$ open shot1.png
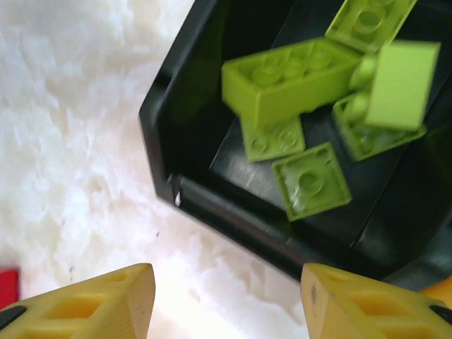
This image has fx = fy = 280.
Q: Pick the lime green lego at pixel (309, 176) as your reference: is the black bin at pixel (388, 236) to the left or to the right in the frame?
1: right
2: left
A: 1
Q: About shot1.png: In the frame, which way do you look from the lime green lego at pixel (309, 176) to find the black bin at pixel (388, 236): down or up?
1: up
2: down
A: 2
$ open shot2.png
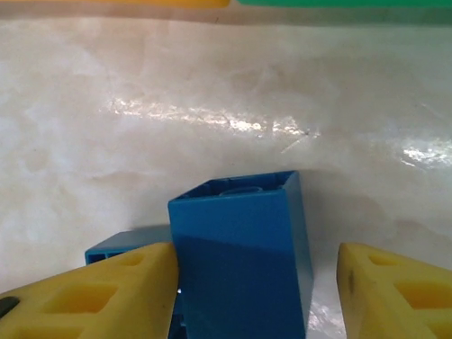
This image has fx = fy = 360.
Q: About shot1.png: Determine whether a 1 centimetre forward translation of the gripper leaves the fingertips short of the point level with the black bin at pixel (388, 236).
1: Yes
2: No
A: 1
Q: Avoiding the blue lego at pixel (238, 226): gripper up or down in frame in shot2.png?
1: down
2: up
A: 1
